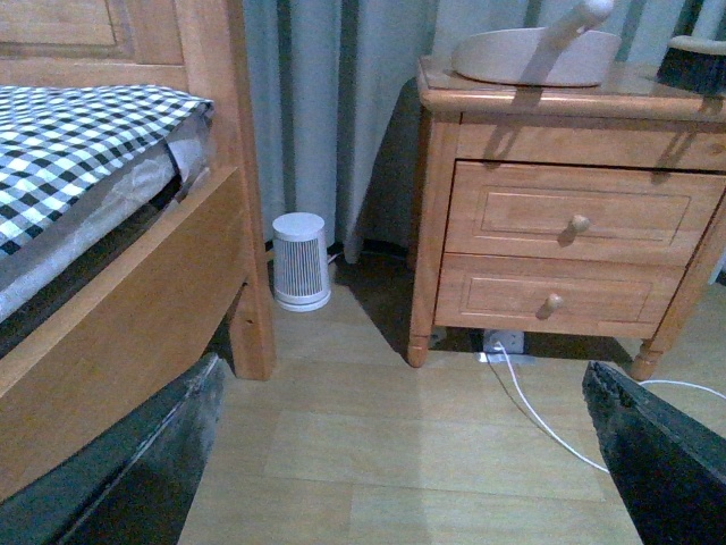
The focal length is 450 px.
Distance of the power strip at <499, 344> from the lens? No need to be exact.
0.91 metres

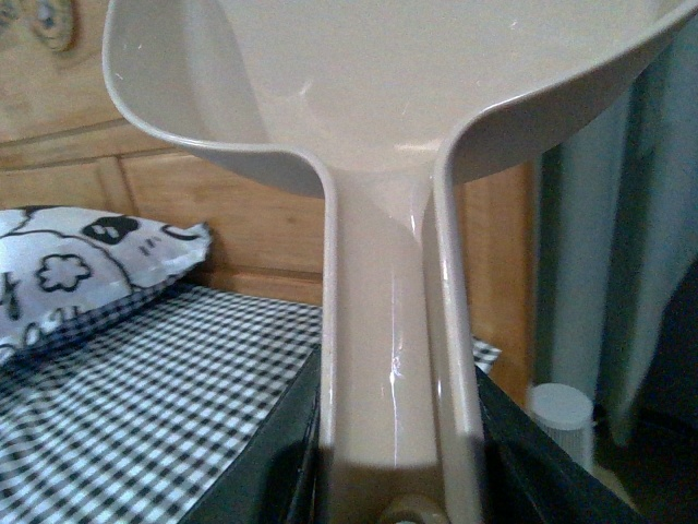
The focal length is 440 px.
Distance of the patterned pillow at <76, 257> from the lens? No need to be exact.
0.62 metres

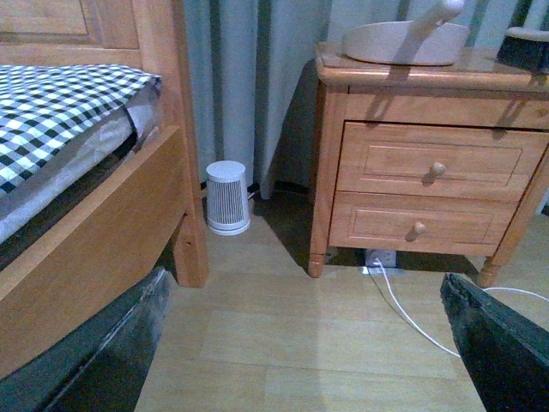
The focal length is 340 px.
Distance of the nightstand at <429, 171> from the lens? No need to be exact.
0.69 metres

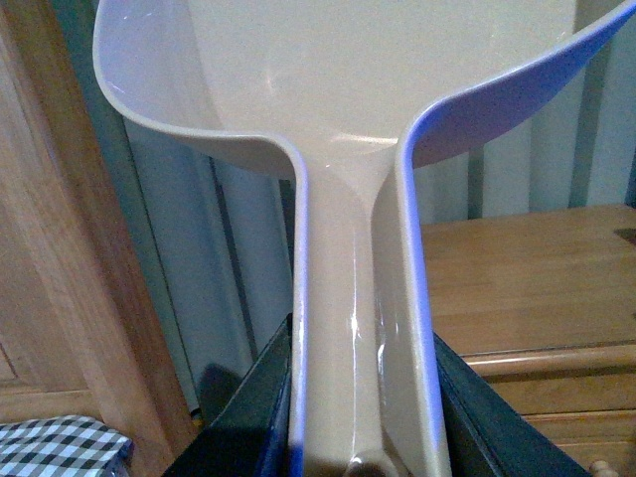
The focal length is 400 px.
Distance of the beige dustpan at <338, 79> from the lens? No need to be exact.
0.19 metres

